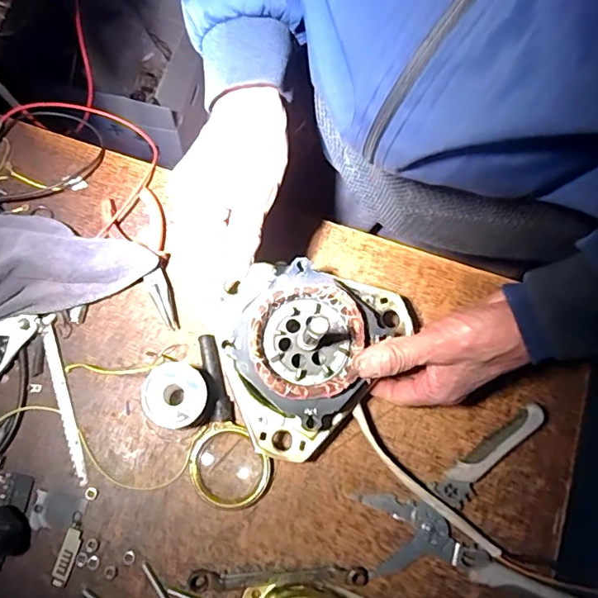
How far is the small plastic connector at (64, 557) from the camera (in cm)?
42.1
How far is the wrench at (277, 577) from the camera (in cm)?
41.1
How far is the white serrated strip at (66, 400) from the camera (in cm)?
45.5
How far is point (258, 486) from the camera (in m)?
0.428
